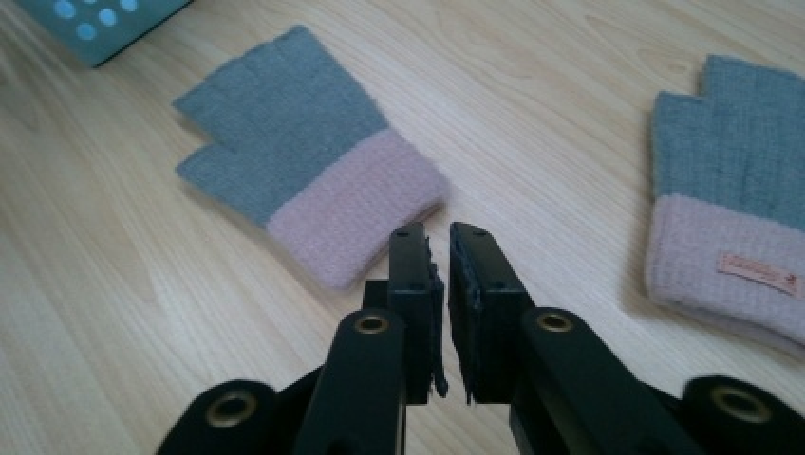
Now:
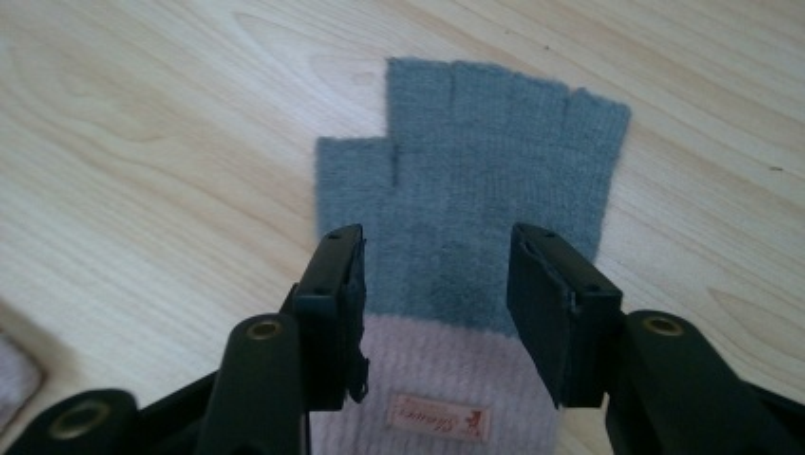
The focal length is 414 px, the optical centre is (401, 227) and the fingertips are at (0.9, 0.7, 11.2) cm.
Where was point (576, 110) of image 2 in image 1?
out of view
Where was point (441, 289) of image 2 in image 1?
[755, 197]
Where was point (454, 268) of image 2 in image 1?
[766, 186]
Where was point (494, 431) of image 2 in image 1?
out of view
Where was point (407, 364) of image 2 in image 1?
[734, 235]
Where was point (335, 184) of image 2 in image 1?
[670, 121]
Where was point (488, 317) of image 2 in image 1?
[796, 221]
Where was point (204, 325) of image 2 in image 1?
[553, 194]
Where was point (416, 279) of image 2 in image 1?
[732, 189]
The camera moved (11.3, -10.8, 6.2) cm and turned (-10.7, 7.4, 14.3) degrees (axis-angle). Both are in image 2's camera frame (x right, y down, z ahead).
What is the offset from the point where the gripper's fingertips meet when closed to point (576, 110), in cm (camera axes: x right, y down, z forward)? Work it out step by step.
Same point in image 1: out of view, so can't triangulate
Estimated depth ≈ 16.0 cm
Right of the camera = (x − centre x) × depth / focal length = (576 − 401) × 16.0 / 414 = 6.8 cm
Down from the camera = (y − centre y) × depth / focal length = (110 − 227) × 16.0 / 414 = -4.5 cm
From the fingertips = (right, down, depth) − fingertips = (6.8, -4.5, 16.0) − (0.9, 0.7, 11.2) = (5.9, -5.2, 4.8) cm
If I closed now, would that point be between the fingertips? no
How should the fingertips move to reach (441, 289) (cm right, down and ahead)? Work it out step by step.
Same point in image 1: (755, 197)
Lens distortion: small
Corrected for the turn = (755, 197) rotated by (10.7, -7.4, -14.3) degrees = (660, 47)
Disparity in y = 47 − 289 = -242 px
Pixels from centre = 47 − 227 = -180 px
Depth = (focal length × move down − pixels from centre × move ahead) / disparity = (414 × (-10.8) − (-180) × 6.2) / (-242) = (-4471.2 − (-1116)) / (-242) = -3355.2 / (-242) = 13.9 cm
Right of the camera = (x − centre x) × depth / focal length = (441 − 401) × 13.9 / 414 = 1.3 cm
Down from the camera = (y − centre y) × depth / focal length = (289 − 227) × 13.9 / 414 = 2.1 cm
From the fingertips = (right, down, depth) − fingertips = (1.3, 2.1, 13.9) − (0.9, 0.7, 11.2) = (0.4, 1.4, 2.7) cm
If I closed now, would that point be between the fingertips? no
